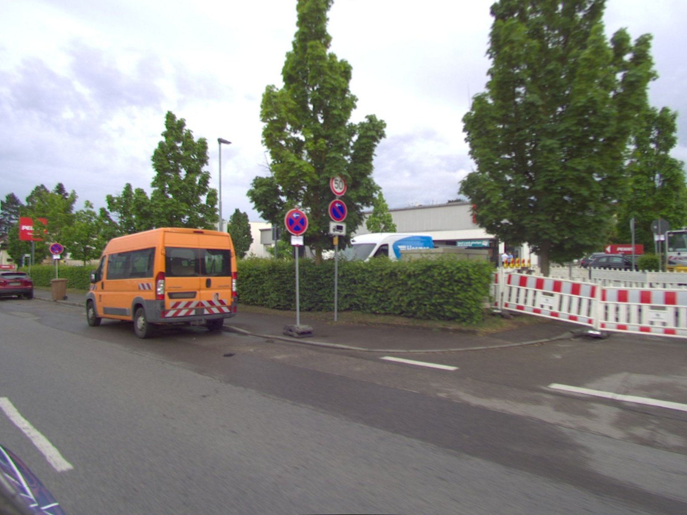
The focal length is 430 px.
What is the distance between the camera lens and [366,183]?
41.3 ft

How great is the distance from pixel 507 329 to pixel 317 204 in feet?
22.1

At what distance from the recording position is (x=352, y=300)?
12.2 meters

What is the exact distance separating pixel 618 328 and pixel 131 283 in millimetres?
10854

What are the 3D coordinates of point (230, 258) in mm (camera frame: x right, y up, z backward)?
(-2801, -23, -10690)

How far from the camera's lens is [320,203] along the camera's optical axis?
1389 cm

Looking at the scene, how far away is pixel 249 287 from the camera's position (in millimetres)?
14745

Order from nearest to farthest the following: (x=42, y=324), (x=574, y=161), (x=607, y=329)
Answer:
1. (x=607, y=329)
2. (x=574, y=161)
3. (x=42, y=324)

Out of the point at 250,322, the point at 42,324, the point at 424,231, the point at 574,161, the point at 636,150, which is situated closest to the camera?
the point at 636,150

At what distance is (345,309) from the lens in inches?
482

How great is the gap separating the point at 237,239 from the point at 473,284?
209ft

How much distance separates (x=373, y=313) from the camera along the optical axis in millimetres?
11619

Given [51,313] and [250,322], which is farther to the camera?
[51,313]

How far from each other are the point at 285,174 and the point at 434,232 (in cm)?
4019

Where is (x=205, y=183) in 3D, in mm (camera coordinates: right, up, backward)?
(-6501, 3429, -20409)

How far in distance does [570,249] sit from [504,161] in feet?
9.37

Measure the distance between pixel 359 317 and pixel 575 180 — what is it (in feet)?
20.7

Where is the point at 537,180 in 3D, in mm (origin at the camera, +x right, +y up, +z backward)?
(5183, 2012, -11307)

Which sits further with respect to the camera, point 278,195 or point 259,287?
point 259,287

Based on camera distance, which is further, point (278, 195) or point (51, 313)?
point (51, 313)

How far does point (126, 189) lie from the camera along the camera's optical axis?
24.7 metres

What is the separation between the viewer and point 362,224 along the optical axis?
14213mm

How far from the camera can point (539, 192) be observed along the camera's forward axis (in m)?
11.5
